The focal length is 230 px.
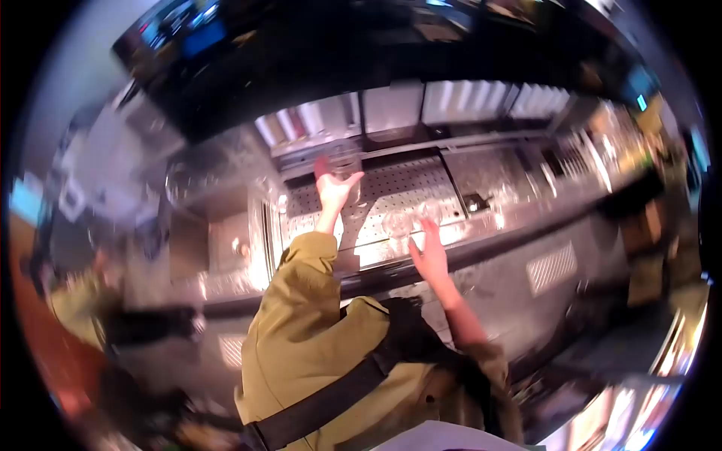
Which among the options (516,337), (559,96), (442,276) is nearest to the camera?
(442,276)

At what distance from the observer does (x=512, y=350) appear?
45.45 inches

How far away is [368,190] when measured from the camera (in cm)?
72.2

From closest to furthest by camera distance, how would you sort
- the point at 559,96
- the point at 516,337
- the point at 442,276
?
the point at 442,276 < the point at 559,96 < the point at 516,337

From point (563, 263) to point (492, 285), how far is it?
27.56 inches

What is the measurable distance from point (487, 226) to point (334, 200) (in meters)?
0.48

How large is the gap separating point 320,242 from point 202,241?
91.1cm

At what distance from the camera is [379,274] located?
1418mm

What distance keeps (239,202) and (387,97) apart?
2.737ft

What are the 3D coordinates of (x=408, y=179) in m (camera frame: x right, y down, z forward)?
(0.142, -0.151, 0.726)

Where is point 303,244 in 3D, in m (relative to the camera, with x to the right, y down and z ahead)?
(-0.118, 0.034, 0.442)

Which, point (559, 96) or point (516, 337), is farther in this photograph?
point (516, 337)

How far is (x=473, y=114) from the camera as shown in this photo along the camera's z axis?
0.60 metres

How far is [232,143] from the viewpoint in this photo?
0.72m

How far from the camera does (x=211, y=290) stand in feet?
2.15

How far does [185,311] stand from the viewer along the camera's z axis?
1.13 meters

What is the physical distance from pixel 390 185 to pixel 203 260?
3.074 ft

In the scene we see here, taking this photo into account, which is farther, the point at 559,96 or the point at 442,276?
the point at 559,96

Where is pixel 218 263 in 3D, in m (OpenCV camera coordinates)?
(-0.709, 0.180, 0.960)

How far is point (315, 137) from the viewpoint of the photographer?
62.8 centimetres

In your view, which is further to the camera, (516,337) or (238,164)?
(516,337)

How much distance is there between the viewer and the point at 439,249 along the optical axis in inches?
20.00

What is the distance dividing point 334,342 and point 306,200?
570 mm
